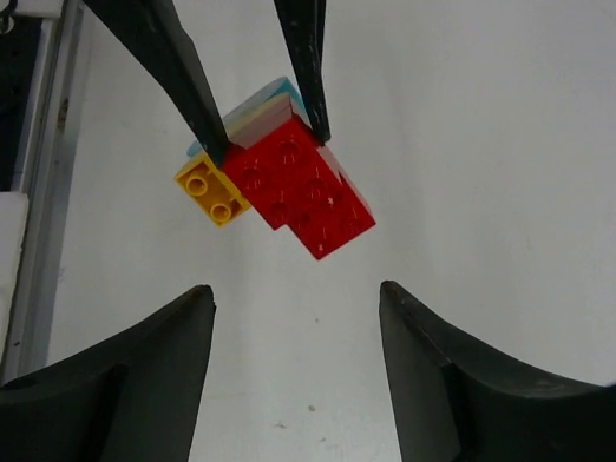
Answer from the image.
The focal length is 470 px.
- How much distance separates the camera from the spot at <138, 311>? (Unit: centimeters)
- 38.4 cm
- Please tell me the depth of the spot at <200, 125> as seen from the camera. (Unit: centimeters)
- 17.1 cm
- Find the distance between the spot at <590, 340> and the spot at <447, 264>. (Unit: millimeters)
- 142 mm
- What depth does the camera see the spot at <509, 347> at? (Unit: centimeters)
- 39.9 cm
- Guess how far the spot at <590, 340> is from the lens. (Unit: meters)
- 0.407 m
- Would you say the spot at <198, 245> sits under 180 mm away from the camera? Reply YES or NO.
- NO
